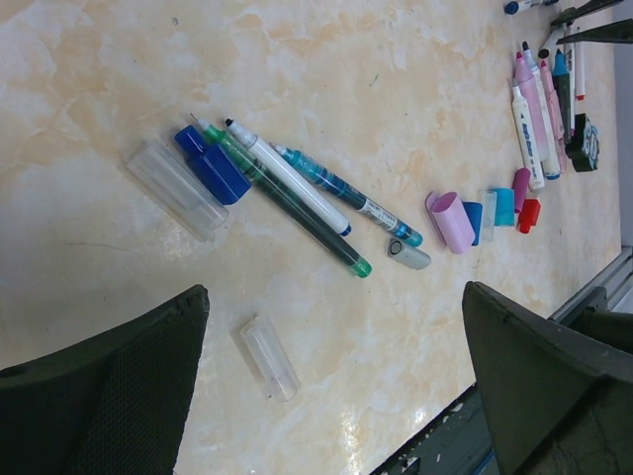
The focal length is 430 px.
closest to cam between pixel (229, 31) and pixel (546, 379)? pixel (546, 379)
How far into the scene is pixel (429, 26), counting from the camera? 288 millimeters
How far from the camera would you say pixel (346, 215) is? 235 millimeters
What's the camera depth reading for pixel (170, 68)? 169 millimeters
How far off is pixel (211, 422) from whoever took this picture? 182 millimeters
